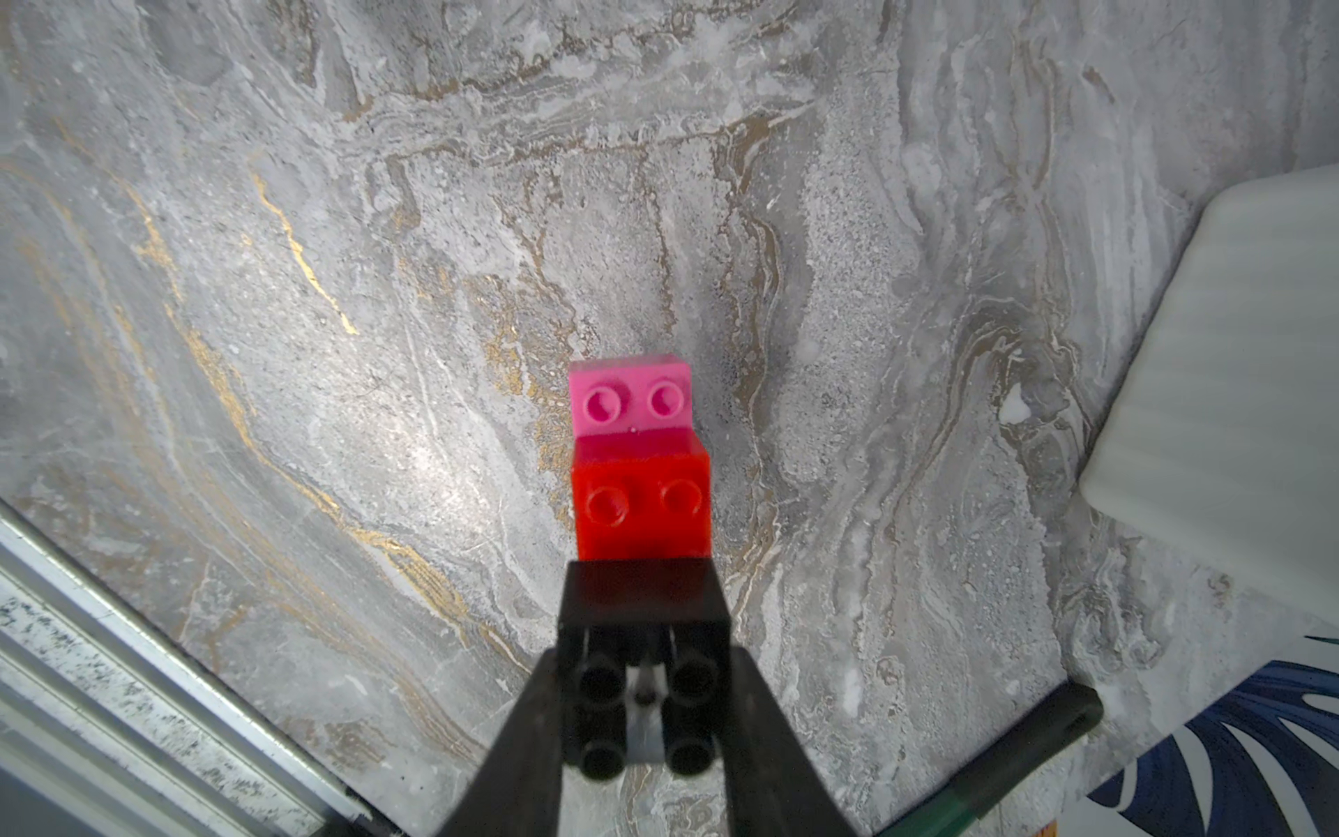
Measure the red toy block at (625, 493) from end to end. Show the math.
Real span ≈ 2.9 cm
Edges: (573, 495), (709, 491)
Apparent span = √((709 − 573)² + (495 − 491)²) = 136 px
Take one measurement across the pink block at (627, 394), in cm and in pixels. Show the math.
Real span ≈ 2.9 cm
Edges: (569, 400), (690, 389)
Apparent span = √((690 − 569)² + (400 − 389)²) = 121 px
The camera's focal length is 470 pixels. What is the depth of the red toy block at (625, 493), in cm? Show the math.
Depth = focal length × real span / apparent span = 470 × 2.9 / 136 = 10.0 cm
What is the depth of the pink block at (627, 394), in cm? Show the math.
Depth = focal length × real span / apparent span = 470 × 2.9 / 121 = 11.3 cm
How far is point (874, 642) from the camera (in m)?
0.285
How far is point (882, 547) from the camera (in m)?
0.270
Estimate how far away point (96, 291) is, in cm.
17.5
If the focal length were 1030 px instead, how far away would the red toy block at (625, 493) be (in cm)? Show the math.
Depth = focal length × real span / apparent span = 1030 × 2.9 / 136 = 22.0 cm
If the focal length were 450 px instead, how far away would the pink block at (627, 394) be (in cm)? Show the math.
Depth = focal length × real span / apparent span = 450 × 2.9 / 121 = 10.8 cm
